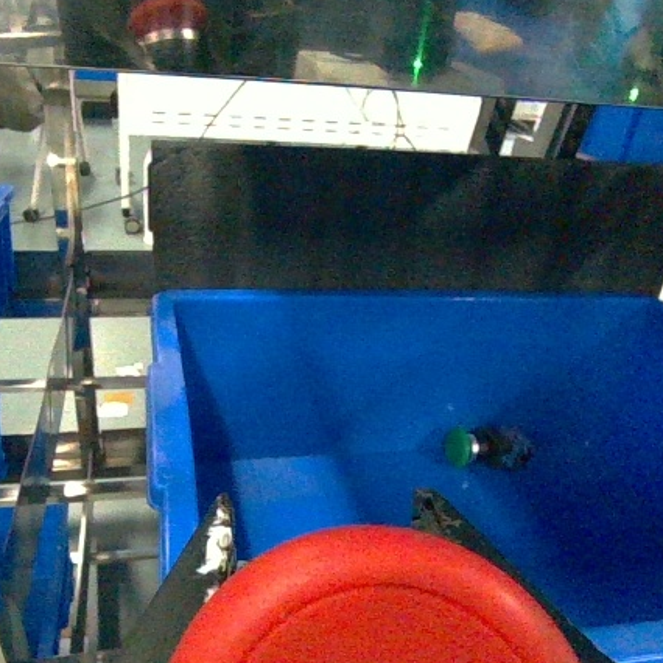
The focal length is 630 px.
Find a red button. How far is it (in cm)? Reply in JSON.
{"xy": [374, 648], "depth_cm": 5.9}
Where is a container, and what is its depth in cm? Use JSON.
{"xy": [167, 422], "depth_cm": 35.7}
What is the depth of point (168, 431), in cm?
34.9
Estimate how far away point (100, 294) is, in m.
1.026
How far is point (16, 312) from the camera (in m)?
0.926
